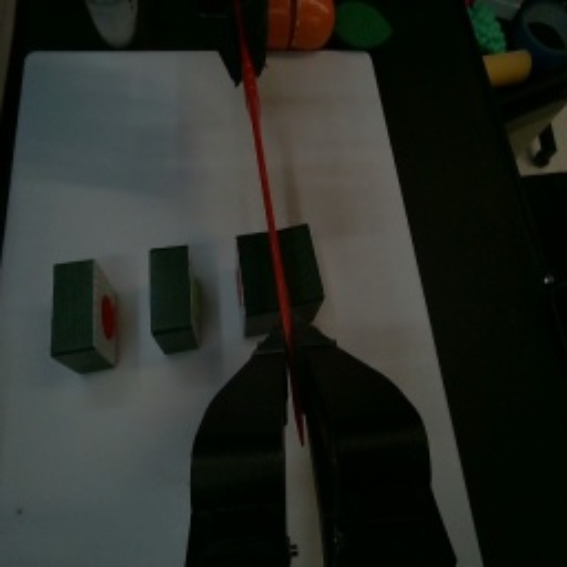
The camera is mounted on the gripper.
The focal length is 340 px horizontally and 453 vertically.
Q1. teleop here, will the larger block at 83,317 fit between the pads at 0.02m open?
A1. No

Q2. distance camera the white cutting board
Give it in m. A rough figure will do.
A2. 0.23m

Q3. How far is the larger block at 83,317 from me, looking through this camera in m? A rough figure will do.
A3. 0.16m

